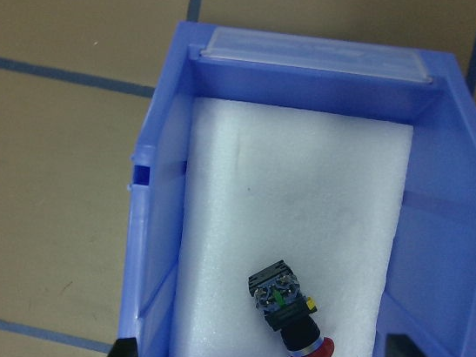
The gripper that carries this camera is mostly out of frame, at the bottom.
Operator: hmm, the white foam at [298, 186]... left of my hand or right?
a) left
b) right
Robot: b
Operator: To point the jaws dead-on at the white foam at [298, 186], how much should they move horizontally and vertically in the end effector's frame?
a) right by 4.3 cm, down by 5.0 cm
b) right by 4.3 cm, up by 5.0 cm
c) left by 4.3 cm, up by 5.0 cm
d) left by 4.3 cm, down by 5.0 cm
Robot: b
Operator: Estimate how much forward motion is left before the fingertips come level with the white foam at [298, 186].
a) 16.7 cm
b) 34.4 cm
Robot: a
